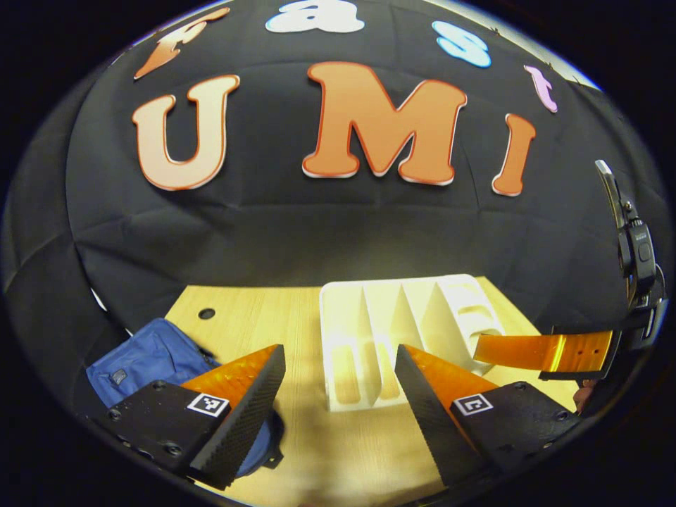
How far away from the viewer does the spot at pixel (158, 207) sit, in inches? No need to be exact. 19
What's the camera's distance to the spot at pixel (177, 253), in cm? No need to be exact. 59
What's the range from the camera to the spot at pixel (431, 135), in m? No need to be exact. 0.43
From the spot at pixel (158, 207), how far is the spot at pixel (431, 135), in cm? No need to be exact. 74
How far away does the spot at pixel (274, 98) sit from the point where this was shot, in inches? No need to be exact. 14
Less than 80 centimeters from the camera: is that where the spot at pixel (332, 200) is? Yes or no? Yes.
